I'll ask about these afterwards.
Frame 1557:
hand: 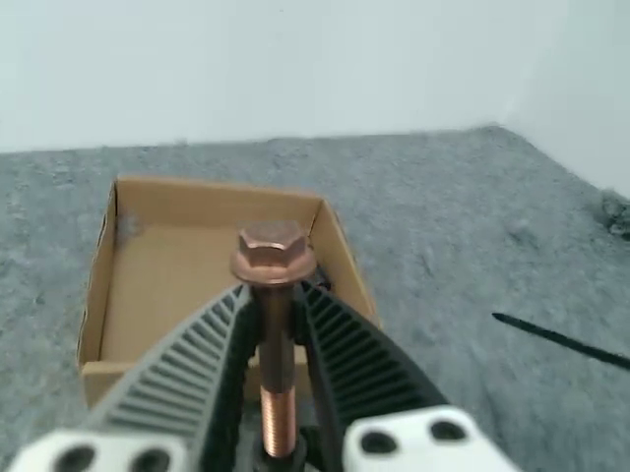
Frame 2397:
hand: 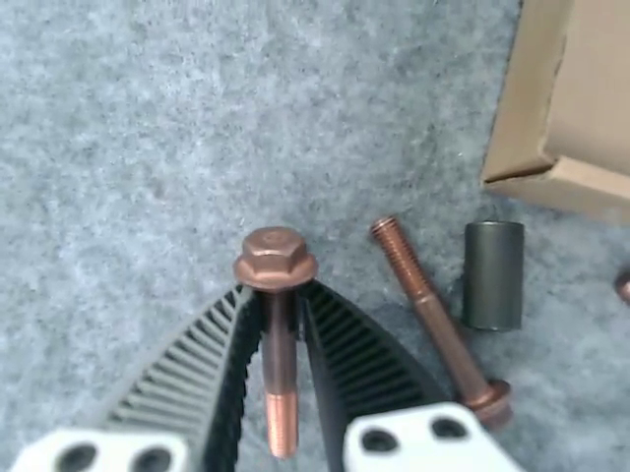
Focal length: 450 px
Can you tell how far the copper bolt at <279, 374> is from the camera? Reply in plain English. The copper bolt at <279, 374> lies at roughly 125 mm from the camera.
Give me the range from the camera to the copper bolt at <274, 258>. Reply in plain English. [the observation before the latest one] Looking through the camera, the copper bolt at <274, 258> is about 108 mm away.
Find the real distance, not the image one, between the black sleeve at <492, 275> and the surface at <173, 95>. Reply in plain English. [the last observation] distance from the black sleeve at <492, 275> to the surface at <173, 95> is roughly 123 mm
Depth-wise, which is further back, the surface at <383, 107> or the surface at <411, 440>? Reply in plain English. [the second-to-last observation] Seen from the camera, of the surface at <383, 107> and the surface at <411, 440> the further one is the surface at <383, 107>.
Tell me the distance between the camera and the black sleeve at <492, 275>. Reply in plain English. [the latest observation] From the look of it, the black sleeve at <492, 275> is 147 mm from the camera.
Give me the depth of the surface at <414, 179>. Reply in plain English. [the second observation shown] Looking through the camera, the surface at <414, 179> is about 159 mm away.
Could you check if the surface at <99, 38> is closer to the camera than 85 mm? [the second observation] no
